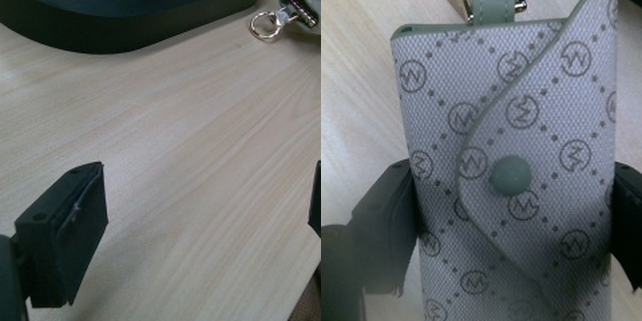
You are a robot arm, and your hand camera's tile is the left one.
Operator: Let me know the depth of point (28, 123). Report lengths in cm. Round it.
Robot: 16
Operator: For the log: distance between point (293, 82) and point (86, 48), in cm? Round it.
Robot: 18
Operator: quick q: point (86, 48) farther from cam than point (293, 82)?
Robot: no
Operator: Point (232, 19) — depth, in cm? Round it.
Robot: 27
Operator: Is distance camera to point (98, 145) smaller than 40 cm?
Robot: yes
